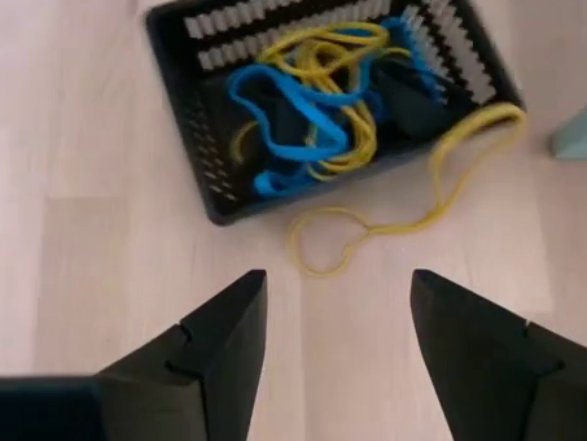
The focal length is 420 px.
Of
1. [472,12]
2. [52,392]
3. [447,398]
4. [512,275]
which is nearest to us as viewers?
[52,392]

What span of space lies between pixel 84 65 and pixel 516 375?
0.902 ft

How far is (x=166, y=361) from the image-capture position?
6.1cm

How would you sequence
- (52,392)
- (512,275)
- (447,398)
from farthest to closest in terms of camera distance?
(512,275)
(447,398)
(52,392)

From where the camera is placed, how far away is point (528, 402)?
61 mm

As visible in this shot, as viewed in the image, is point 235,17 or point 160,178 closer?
point 235,17

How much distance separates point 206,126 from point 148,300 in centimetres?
10.0

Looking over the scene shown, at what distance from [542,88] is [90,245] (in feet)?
0.930

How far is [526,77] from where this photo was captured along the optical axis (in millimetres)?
255

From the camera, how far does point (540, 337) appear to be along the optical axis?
0.068m

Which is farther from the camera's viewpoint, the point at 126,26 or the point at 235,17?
the point at 126,26

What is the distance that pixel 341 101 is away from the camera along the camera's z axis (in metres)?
0.219

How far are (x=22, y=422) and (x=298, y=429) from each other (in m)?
0.205

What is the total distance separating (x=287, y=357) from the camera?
0.737 feet

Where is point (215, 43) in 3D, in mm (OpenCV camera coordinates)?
(-42, -97, 230)

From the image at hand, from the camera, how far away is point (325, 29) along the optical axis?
23.4cm

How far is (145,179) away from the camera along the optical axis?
242 mm

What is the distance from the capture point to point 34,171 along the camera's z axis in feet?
0.795

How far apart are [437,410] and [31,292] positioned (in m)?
0.226

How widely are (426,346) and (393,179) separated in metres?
0.159

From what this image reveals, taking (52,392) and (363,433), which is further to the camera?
(363,433)

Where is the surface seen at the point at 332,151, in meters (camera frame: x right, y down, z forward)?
(0.019, -0.034, 0.206)

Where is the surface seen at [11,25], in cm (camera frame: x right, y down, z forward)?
(-17.2, -11.9, 25.9)
